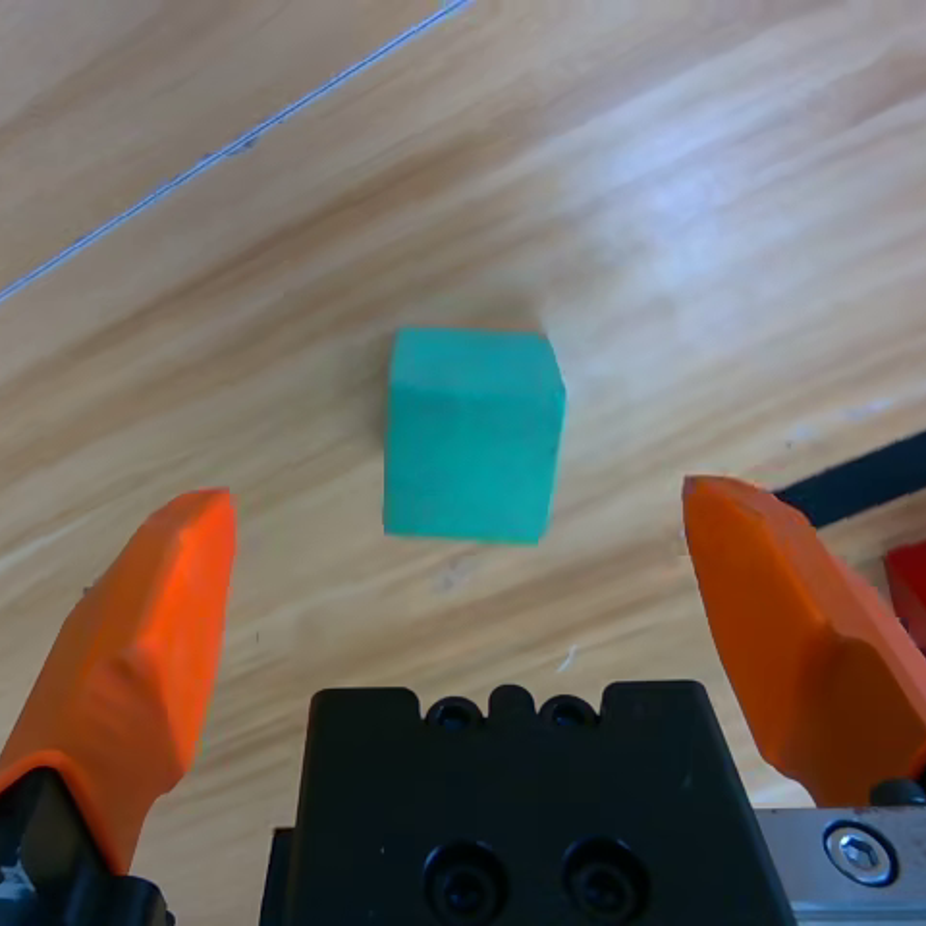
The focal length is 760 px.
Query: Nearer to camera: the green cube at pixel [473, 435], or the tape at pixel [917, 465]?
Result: green cube
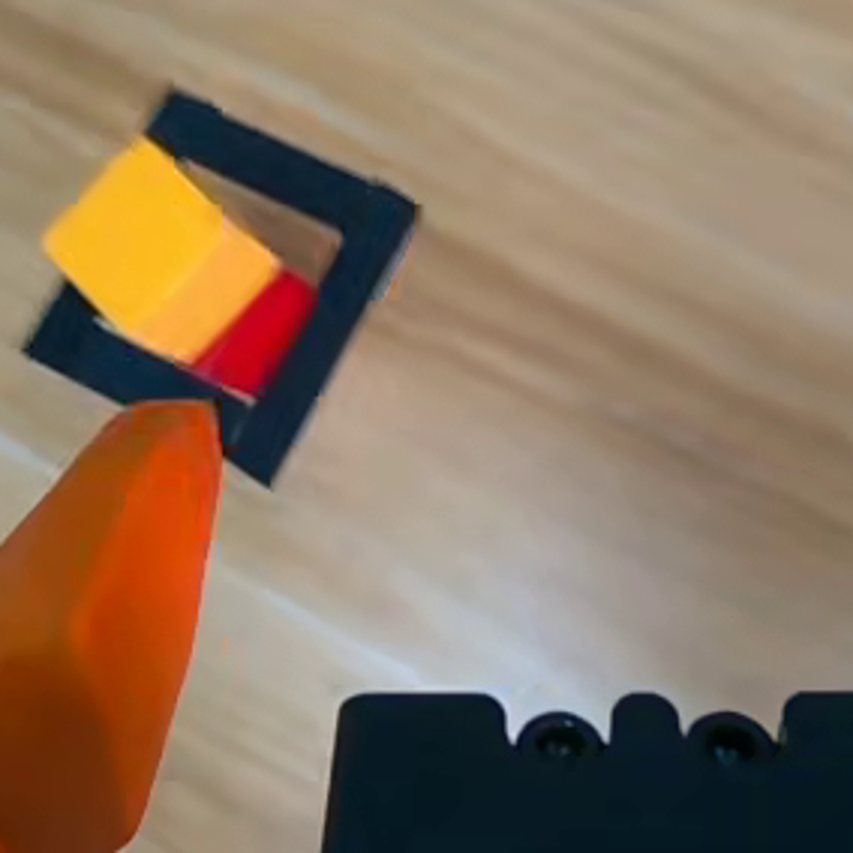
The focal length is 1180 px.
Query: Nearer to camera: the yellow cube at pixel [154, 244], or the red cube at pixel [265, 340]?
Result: yellow cube
